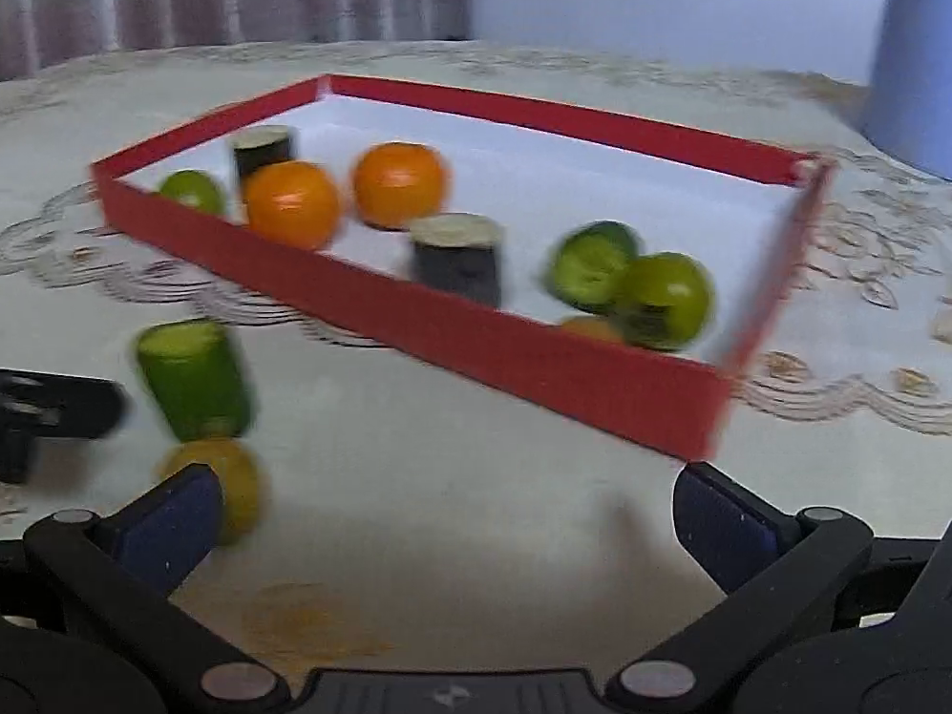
Q: Say right or left: which way should the green round fruit @ (665, 300) move to be centred horizontally in this photo?
A: left
Q: right or left: where does the red-rimmed white tray @ (542, 166) have to go to get to the orange @ (399, 179)?
A: left
Q: Is the orange @ (399, 179) too wide to fit in a gripper that opens to 8cm? Write 1 for yes and 0 for no.
A: 0
Q: Would a person carrying the dark cut cylinder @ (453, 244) over to the green round fruit @ (665, 300) have to move it toward the right or the left side of the photo?
A: right
Q: For the green round fruit @ (665, 300) to reach the red-rimmed white tray @ (542, 166), which depth direction relative to the camera is needed: farther or closer?
A: farther
Q: On screen, is the green round fruit @ (665, 300) positioned down or up compared with the orange @ (399, 179)?
A: down
Q: Measured against the orange @ (399, 179), does the cut green fruit @ (590, 262) sit left or right in the frame?
A: right
Q: Is the cut green fruit @ (590, 262) a place that the red-rimmed white tray @ (542, 166) reaches by moving closer to the camera or farther from the camera?
A: closer
